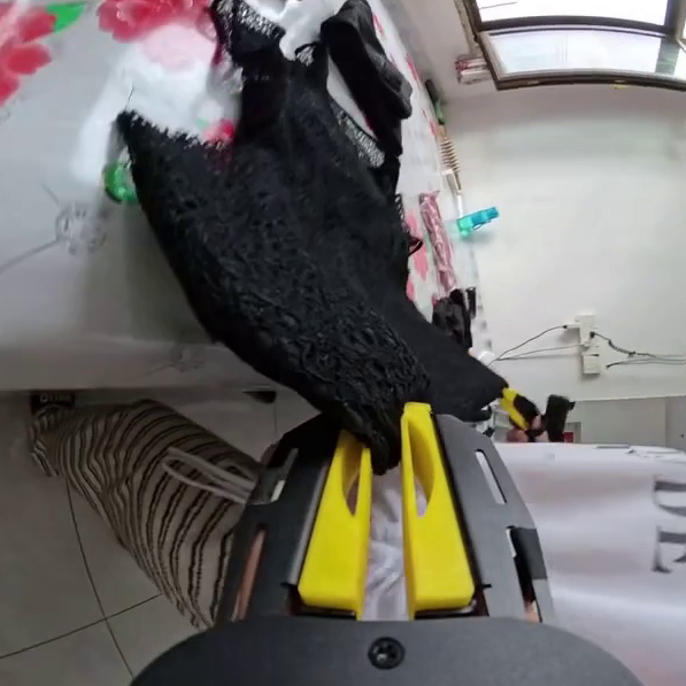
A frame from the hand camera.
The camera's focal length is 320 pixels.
Work out how far pixel x=625, y=220 is from the camera's viewpoint. A rough figure will do.
~1.7m
Find the distance between pixel x=562, y=360 and the camera. A rough figure will do.
~1.9m
what is distance of pixel x=555, y=230 to the camera
A rough figure will do.
~2.0m
How far does the camera sit from pixel x=507, y=192? A rough figure will do.
~2.2m
